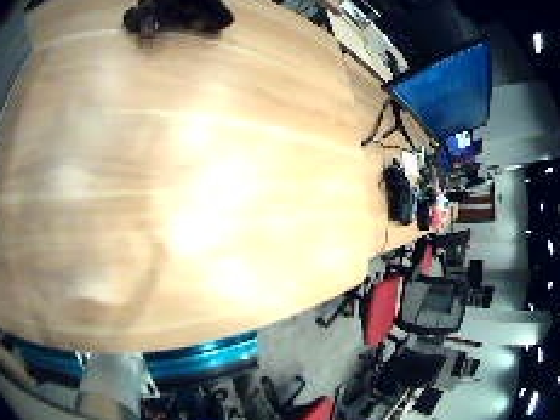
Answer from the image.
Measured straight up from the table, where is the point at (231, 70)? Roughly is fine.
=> 0 cm
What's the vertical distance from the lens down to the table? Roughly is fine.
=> 25 cm
